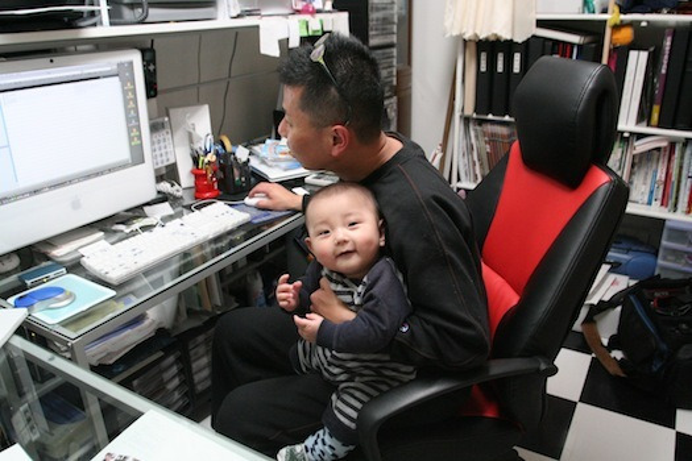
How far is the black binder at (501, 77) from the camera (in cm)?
272.3
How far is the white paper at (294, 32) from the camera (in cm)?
198.5
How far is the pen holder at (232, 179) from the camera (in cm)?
189.8
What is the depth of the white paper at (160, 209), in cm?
176.5
